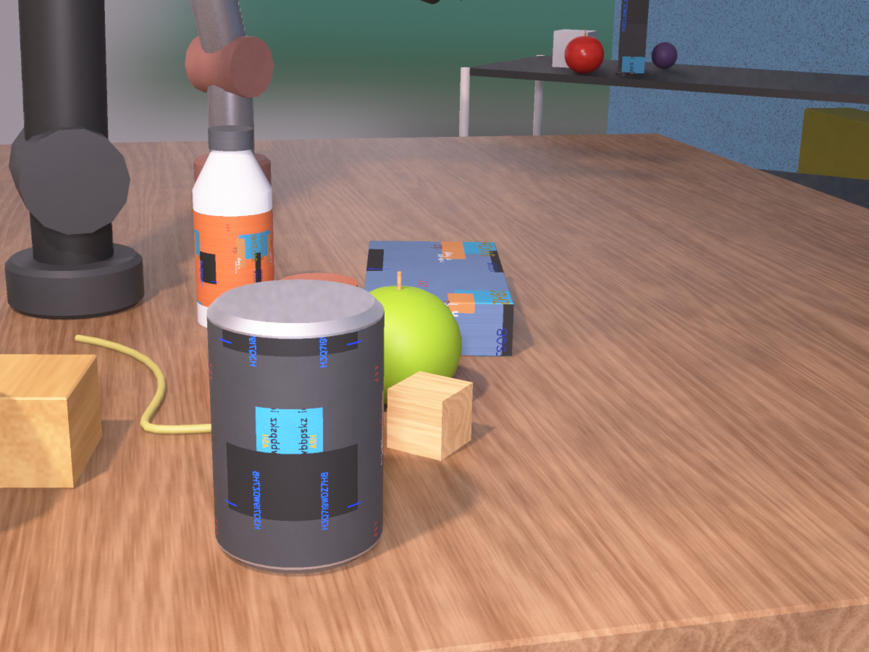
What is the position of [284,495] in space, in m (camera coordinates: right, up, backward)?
(-0.061, -0.069, -0.488)

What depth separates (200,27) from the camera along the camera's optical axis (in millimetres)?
1215

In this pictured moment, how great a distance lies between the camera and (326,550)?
499mm

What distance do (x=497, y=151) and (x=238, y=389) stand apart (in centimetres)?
114.0

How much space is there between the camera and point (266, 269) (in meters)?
0.821

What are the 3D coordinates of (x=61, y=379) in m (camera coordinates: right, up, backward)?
(-0.182, -0.026, -0.585)

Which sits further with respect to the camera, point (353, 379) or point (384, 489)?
point (384, 489)

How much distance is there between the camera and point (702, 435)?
65.6 cm

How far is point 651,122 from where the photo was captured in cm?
522.6

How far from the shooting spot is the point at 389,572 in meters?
0.506

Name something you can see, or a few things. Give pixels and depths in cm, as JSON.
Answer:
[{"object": "bottle", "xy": [231, 218], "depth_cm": 79.6}]

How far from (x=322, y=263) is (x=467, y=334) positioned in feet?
0.855

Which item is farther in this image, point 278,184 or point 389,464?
point 278,184

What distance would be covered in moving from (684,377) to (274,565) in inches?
13.42

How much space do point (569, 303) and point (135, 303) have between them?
0.319 metres

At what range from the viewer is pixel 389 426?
0.628 m

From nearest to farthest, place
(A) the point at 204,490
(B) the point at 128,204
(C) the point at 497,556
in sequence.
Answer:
(C) the point at 497,556
(A) the point at 204,490
(B) the point at 128,204

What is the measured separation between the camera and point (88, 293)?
83.1 cm
